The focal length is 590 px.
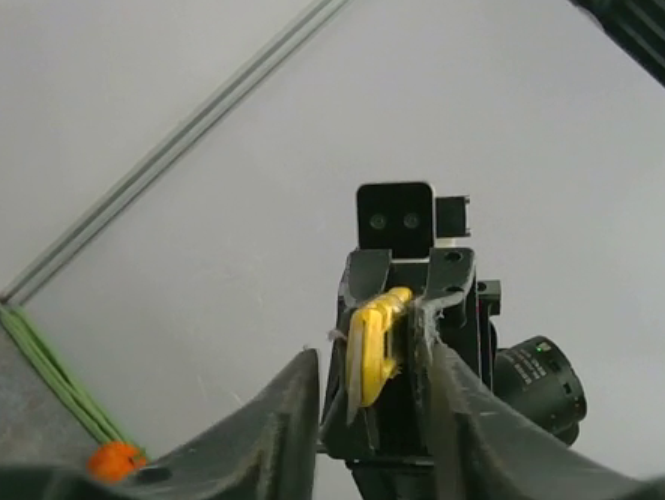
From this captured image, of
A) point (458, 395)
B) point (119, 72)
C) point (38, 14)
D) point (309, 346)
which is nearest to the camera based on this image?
point (458, 395)

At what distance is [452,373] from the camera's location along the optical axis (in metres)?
0.12

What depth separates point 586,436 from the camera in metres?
0.76

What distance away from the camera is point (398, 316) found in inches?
6.66

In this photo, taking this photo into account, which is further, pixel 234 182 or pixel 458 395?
pixel 234 182

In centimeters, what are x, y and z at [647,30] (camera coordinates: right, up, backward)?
(135.7, 94.6, -247.4)

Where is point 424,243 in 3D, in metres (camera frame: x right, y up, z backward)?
(0.049, 0.003, -0.312)

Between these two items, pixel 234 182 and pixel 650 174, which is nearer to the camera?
pixel 650 174

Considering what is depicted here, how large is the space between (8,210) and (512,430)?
869mm

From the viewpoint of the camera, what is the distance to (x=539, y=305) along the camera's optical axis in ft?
2.64

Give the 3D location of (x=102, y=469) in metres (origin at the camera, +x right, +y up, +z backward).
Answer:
(-0.279, -0.267, -0.722)

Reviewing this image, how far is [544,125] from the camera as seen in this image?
84.4cm

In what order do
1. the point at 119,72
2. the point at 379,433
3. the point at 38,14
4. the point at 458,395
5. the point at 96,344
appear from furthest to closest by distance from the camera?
1. the point at 96,344
2. the point at 119,72
3. the point at 38,14
4. the point at 379,433
5. the point at 458,395

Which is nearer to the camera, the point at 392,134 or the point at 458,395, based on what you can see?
the point at 458,395

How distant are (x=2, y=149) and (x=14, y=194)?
0.286 ft

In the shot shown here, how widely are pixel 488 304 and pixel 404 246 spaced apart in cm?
5.8

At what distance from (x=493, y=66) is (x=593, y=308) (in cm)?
38.3

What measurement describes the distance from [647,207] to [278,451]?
842 millimetres

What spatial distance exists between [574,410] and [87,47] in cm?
66.1

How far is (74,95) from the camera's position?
2.476 ft

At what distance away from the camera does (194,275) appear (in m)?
0.92

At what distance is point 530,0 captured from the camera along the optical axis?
874 mm

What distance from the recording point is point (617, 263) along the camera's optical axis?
794 mm
